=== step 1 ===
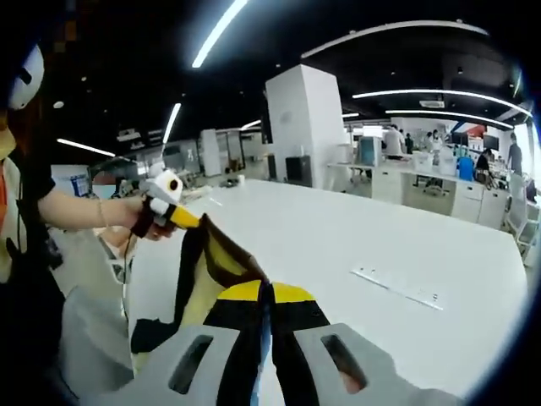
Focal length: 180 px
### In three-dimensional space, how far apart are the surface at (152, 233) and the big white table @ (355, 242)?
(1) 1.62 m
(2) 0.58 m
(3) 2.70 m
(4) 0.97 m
2

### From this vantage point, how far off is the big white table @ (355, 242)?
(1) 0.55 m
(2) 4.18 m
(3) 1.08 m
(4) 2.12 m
1

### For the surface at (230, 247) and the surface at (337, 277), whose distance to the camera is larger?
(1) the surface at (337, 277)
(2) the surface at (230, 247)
1

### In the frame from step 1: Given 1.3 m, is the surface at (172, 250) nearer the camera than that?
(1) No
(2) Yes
2

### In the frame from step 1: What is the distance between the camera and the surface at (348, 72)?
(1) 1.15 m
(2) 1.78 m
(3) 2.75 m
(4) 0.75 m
3

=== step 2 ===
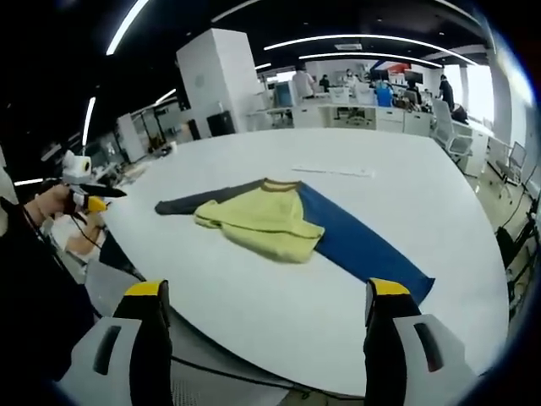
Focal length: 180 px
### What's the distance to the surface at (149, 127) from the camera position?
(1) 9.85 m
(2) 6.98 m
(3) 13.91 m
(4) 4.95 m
4

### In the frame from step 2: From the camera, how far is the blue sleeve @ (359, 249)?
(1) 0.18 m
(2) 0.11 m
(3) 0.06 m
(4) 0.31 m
4

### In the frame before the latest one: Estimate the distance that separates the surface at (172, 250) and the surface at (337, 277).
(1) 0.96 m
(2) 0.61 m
2

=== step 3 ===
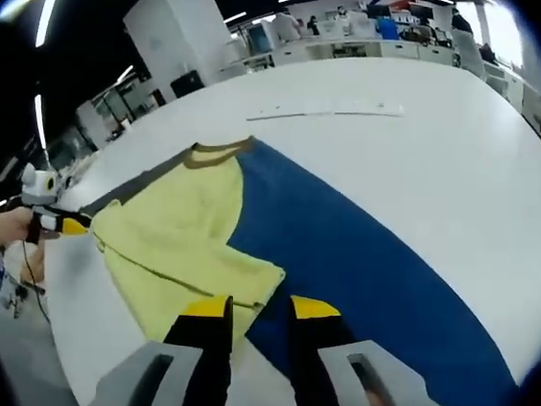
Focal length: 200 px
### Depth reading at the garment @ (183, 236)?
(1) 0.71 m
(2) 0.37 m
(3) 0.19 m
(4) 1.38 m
3

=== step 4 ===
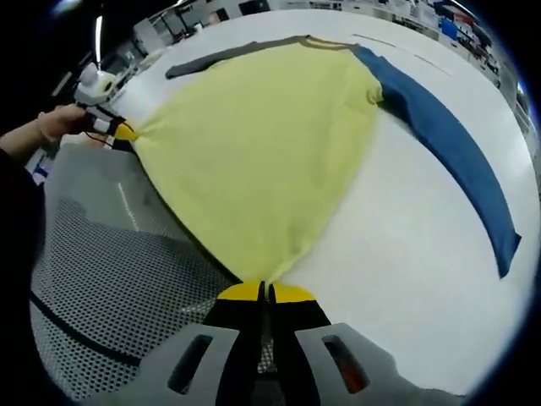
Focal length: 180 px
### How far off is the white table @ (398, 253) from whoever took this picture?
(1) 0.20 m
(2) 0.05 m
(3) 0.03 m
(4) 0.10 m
4

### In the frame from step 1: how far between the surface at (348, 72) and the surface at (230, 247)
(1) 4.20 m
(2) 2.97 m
1

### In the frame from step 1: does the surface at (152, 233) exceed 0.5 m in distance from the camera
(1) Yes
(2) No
2

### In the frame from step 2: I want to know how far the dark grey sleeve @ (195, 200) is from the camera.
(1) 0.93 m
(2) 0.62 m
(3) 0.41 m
2

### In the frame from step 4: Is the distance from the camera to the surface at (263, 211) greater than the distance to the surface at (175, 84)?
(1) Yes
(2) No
2

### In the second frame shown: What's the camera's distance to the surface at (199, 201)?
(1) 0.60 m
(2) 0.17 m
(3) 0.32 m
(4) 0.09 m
1

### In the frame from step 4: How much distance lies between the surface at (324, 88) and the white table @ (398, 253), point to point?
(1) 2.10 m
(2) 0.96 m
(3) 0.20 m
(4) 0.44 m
3

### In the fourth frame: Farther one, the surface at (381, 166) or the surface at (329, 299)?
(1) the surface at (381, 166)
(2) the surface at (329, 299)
1

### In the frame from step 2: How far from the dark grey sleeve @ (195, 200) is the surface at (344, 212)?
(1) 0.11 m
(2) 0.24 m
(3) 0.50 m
3

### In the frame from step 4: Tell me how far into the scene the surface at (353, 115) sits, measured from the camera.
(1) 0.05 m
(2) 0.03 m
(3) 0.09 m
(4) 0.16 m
4

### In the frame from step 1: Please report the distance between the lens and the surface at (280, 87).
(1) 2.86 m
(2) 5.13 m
1

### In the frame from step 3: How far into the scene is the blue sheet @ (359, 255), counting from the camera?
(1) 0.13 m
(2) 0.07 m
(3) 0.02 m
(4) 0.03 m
1

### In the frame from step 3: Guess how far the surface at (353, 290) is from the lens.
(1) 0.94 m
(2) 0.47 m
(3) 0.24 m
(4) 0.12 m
4

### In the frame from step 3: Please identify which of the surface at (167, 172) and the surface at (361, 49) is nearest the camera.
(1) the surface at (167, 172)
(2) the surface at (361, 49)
1

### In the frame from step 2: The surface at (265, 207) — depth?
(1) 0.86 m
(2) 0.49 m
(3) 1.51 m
2

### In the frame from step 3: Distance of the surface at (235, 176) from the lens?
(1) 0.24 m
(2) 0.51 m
1

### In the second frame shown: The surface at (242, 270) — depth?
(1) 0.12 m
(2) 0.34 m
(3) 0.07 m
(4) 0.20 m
2

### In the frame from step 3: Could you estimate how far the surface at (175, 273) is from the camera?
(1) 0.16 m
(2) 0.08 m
1

